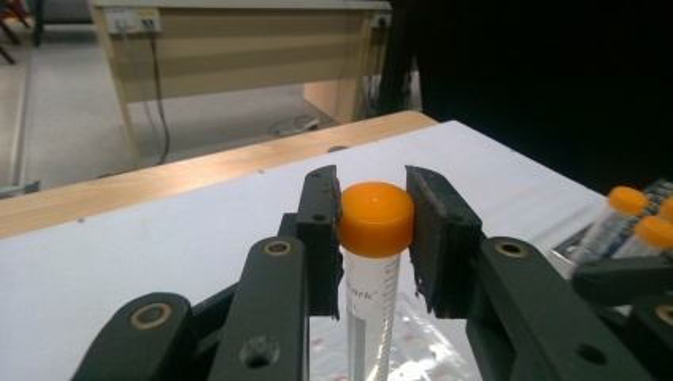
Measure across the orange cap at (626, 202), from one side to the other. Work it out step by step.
True span: about 1.9 cm
Opposite edges: (623, 212), (631, 188)
Span in the image = sqrt((631 - 623)^2 + (212 - 188)^2) = 25 px
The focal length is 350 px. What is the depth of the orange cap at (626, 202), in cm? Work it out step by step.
Distance from the camera = focal length * true span / span in the image = 350 * 1.9 / 25 = 26.6 cm
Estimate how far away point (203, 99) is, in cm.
230.2
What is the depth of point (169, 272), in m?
0.309
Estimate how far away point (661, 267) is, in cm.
15.3
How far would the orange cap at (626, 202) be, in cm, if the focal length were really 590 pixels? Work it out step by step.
Distance from the camera = focal length * true span / span in the image = 590 * 1.9 / 25 = 44.8 cm
